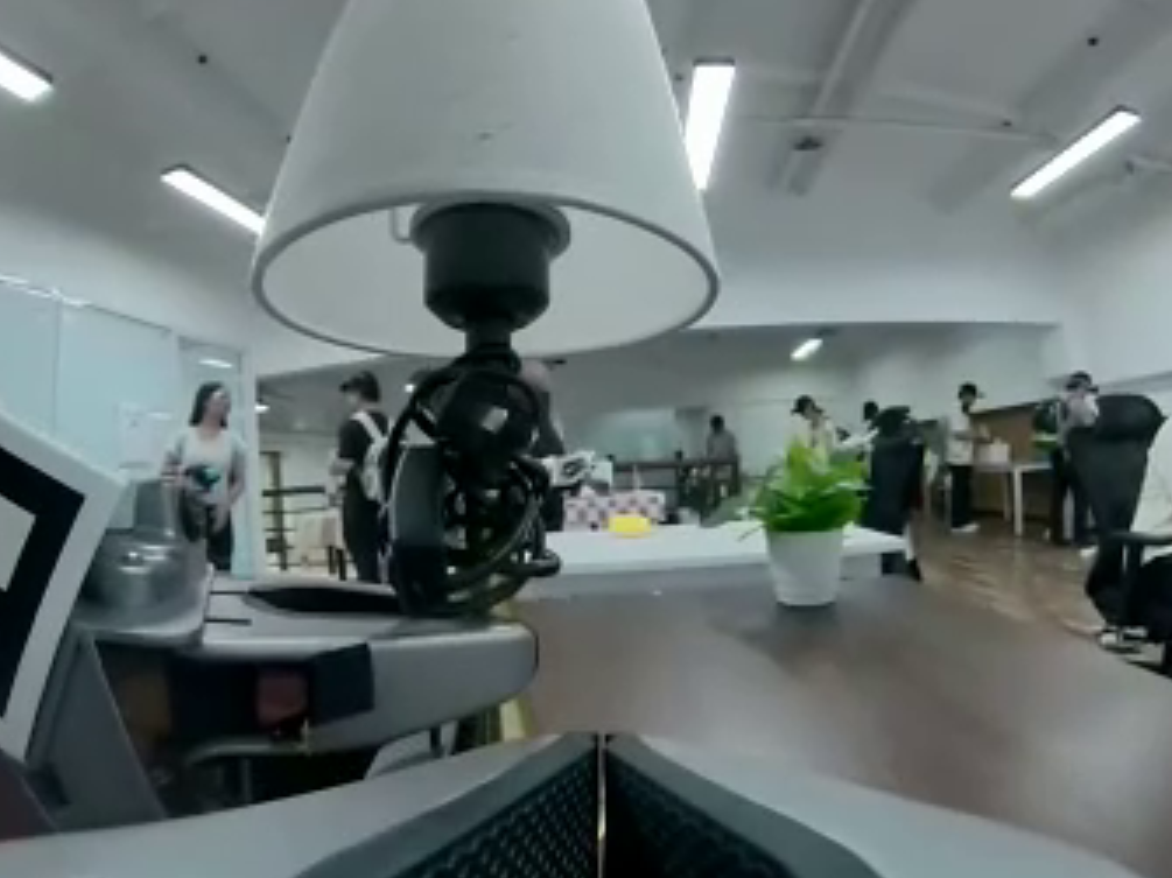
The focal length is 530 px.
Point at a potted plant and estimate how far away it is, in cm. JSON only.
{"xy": [806, 508], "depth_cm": 64.8}
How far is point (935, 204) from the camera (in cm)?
378.4
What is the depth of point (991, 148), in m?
3.117
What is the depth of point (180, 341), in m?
3.310
